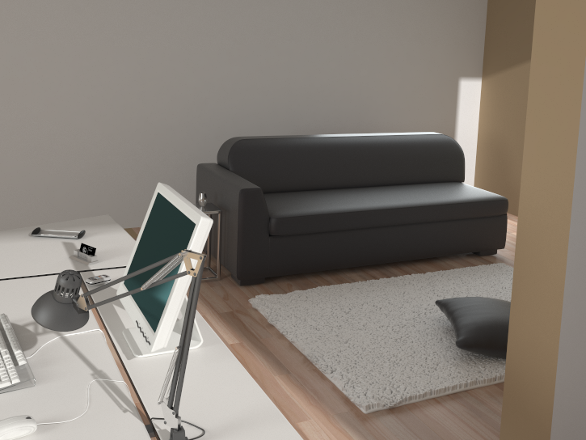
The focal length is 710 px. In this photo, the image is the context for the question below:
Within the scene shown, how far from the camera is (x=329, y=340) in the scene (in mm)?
3859

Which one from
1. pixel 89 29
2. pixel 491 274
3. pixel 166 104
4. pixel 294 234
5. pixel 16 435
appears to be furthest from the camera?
pixel 166 104

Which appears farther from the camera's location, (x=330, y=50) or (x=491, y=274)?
(x=330, y=50)

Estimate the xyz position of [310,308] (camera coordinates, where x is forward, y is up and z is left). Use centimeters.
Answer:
(427, -51, -11)

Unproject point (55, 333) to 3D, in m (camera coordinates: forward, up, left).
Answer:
(2.23, -0.34, 0.71)

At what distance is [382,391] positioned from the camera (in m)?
3.34

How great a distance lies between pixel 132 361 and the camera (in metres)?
2.07

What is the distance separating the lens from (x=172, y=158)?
19.4 feet

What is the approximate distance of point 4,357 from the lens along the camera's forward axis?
202cm

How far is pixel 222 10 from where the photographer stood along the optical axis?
5759 millimetres

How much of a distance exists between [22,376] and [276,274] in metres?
2.87

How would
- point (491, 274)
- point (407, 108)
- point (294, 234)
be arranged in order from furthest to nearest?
point (407, 108) > point (491, 274) > point (294, 234)

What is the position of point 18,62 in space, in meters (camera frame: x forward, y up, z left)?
(5.24, 1.16, 2.03)

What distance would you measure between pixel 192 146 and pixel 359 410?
327cm

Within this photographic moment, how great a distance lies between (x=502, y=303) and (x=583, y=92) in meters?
1.87

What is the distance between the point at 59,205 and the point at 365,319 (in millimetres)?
2770

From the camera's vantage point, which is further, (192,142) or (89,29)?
(192,142)

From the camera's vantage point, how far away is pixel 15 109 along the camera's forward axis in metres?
5.31

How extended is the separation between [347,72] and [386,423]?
392cm

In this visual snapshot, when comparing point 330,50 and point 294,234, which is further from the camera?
point 330,50

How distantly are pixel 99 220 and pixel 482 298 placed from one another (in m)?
2.10

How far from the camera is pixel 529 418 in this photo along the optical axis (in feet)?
8.85

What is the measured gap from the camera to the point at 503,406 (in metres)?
2.82
